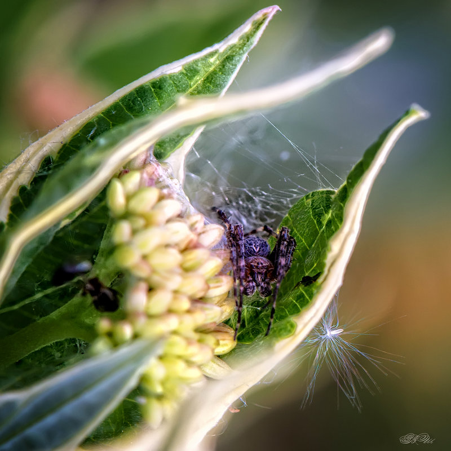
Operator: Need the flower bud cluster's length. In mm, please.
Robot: Around 32mm long.
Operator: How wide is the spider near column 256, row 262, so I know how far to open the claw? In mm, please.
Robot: 10mm wide.
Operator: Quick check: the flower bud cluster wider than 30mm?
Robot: No.
